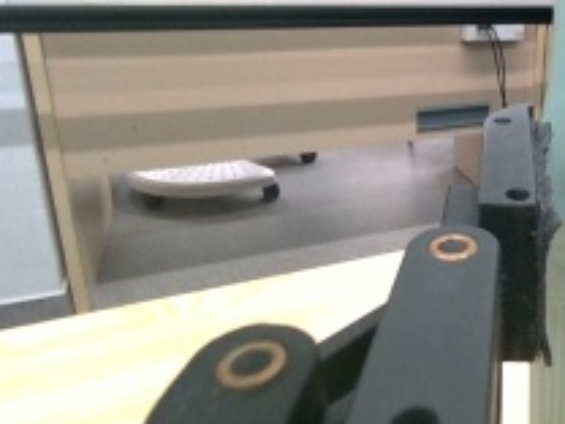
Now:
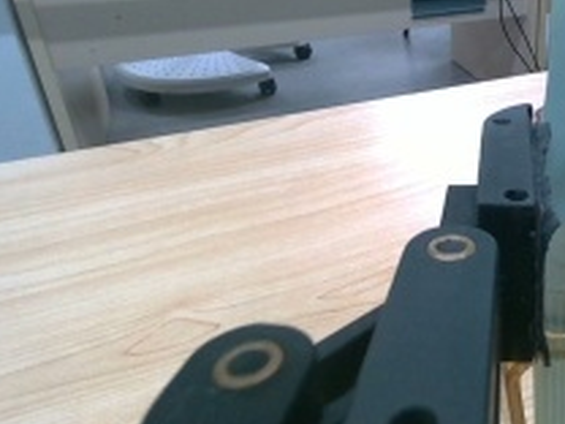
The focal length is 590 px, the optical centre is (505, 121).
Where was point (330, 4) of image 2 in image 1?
[338, 117]
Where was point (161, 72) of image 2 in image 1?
[168, 175]
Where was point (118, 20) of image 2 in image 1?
[133, 131]
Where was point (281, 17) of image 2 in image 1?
[290, 129]
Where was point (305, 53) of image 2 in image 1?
[310, 157]
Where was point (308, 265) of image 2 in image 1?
out of view
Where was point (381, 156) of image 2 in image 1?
hidden
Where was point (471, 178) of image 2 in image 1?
hidden
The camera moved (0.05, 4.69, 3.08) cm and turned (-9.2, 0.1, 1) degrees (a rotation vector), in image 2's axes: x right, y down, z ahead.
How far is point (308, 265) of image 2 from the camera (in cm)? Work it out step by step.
Match in image 1: out of view, so can't triangulate
Estimated depth: about 26.1 cm
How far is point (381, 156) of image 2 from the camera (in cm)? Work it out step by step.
Match in image 1: hidden, so can't triangulate
Estimated depth: about 35.5 cm
